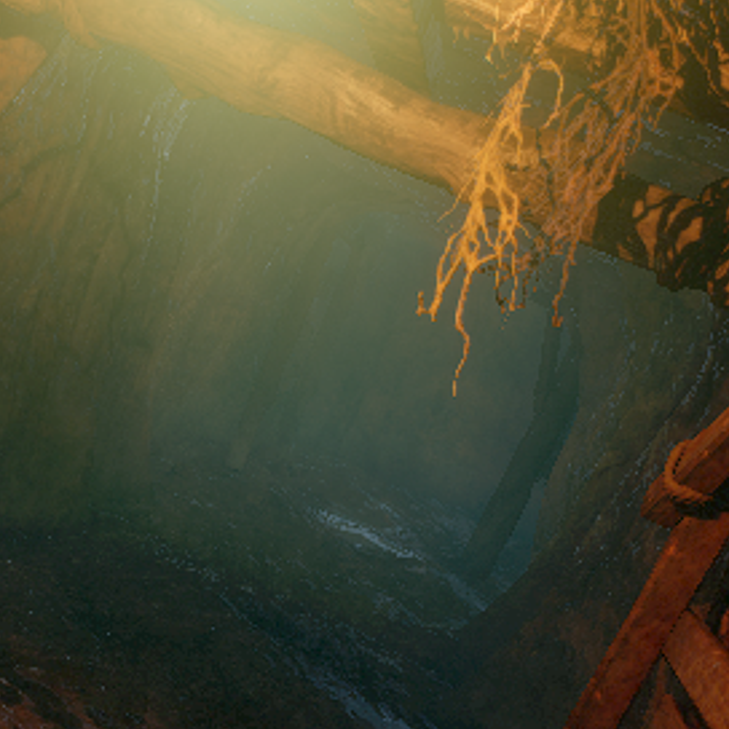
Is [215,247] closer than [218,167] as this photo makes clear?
No

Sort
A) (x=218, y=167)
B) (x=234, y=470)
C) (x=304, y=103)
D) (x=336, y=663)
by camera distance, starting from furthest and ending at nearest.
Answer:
(x=234, y=470)
(x=218, y=167)
(x=336, y=663)
(x=304, y=103)

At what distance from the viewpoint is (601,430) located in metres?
9.95

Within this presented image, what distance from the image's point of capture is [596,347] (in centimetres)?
1148

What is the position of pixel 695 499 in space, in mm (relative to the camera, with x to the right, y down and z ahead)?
(1395, 605, 3740)

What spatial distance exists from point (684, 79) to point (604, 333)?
810cm

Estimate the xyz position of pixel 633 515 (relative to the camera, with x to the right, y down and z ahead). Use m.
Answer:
(2.17, 1.28, 7.08)

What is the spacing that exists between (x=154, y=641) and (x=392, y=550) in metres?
6.03

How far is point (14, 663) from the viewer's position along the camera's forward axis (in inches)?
212

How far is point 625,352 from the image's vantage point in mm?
10781

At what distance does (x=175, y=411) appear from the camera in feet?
41.3

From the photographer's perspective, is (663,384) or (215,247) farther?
(215,247)

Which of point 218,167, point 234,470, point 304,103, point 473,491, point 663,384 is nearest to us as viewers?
point 304,103

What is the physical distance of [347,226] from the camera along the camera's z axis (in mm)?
14077

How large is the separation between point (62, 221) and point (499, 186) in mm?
4825

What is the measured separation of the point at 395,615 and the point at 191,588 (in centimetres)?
295

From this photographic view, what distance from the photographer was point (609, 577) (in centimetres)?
690

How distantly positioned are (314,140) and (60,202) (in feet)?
15.4

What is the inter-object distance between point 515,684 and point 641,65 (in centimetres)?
544

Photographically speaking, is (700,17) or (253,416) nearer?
(700,17)

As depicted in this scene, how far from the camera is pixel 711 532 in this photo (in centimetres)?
383

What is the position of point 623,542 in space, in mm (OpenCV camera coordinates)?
(2072, 1484, 6990)

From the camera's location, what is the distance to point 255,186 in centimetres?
1111
